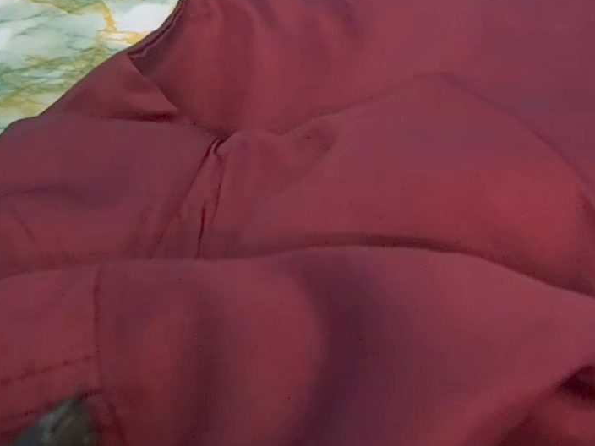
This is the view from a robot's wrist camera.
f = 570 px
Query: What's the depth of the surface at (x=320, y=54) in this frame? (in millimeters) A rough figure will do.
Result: 226
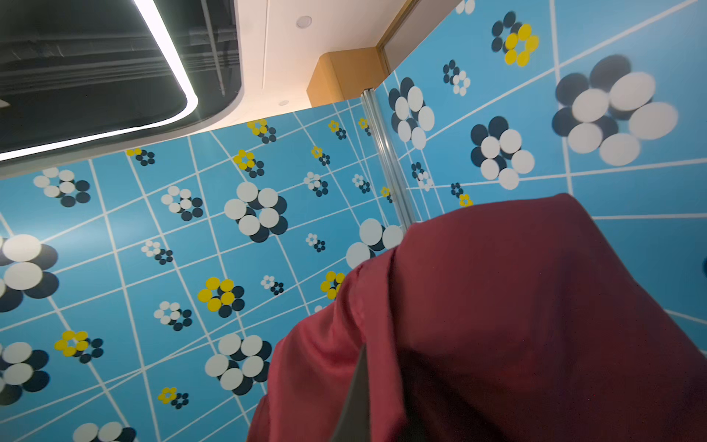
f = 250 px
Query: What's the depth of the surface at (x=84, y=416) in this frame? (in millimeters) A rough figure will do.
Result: 489
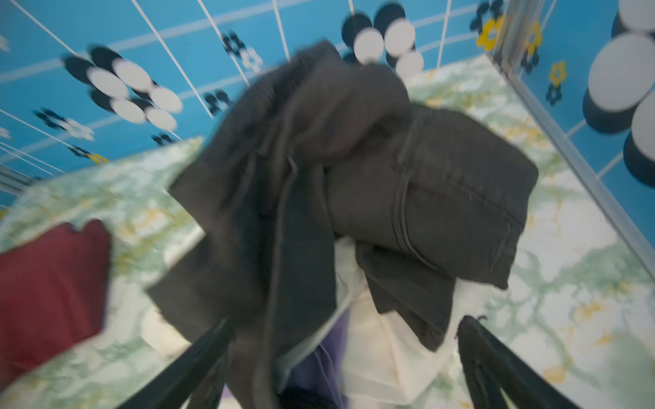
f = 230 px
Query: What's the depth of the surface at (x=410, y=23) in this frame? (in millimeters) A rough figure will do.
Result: 404
